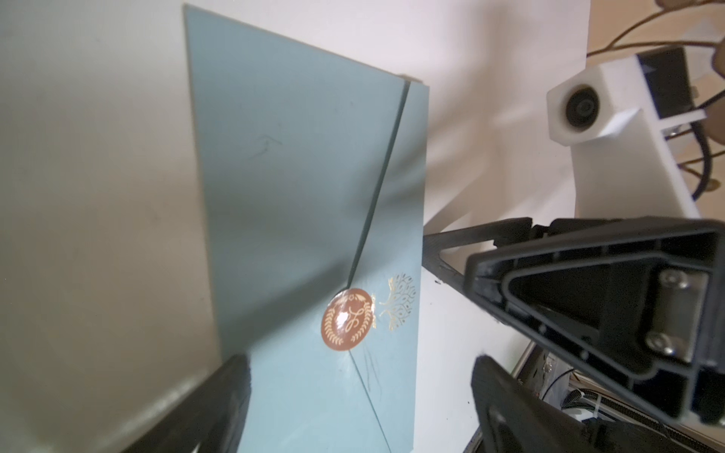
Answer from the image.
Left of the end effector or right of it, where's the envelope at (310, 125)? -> left
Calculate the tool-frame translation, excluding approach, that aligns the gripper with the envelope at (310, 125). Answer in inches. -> left by 0.8 / up by 3.0
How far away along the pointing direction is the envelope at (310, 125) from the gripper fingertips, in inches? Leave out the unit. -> 1.7
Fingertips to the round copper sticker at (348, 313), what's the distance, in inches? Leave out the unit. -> 1.4
